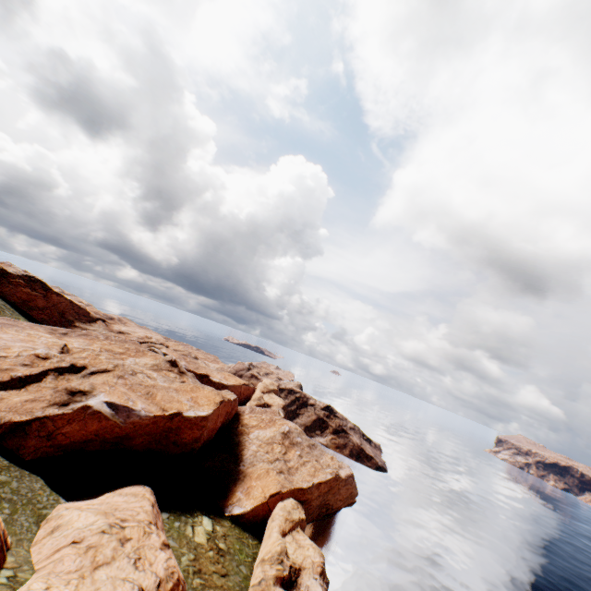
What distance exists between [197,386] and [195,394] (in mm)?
3486

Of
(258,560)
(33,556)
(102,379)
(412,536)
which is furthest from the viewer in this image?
(412,536)

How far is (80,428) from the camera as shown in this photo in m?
28.5

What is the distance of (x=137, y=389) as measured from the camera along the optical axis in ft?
134

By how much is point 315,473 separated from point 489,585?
31.7 m

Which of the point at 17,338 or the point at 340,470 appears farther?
the point at 340,470

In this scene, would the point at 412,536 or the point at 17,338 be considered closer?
the point at 17,338

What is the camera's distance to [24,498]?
74.4 ft

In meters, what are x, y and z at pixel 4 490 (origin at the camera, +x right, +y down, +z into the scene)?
(-21.94, 14.71, 22.25)

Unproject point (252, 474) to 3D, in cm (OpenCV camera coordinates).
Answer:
(-624, 2598, 4297)

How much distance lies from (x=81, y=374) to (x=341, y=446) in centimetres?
6508

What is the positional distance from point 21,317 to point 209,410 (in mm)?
42696

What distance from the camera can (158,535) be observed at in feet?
73.9

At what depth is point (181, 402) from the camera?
139 feet

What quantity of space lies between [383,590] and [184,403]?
34.4m

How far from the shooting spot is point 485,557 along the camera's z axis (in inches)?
2106

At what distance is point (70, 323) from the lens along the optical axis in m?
65.9

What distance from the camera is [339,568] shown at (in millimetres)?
37312

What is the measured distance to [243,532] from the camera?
3519cm

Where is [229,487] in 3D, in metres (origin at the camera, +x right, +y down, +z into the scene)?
(-9.18, 26.65, 41.09)

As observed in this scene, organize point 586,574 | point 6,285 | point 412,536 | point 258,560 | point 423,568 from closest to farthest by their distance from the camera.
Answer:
point 258,560 < point 423,568 < point 412,536 < point 6,285 < point 586,574

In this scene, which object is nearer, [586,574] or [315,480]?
[315,480]

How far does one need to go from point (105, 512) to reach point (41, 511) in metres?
4.64
